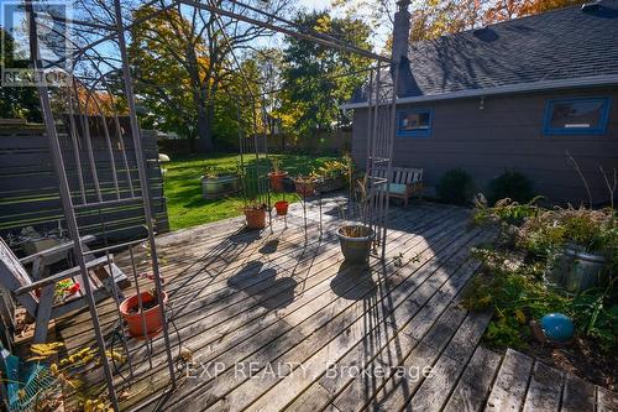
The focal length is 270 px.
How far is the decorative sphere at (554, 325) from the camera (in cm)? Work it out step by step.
Edge pixels: (540, 327), (574, 327)
Physical size ≈ 28.7 cm
Size in the image = 574 - 540 = 34 px
Distance from the camera = focal length × physical size / size in the image = 270 × 28.7 / 34 = 227.9 cm
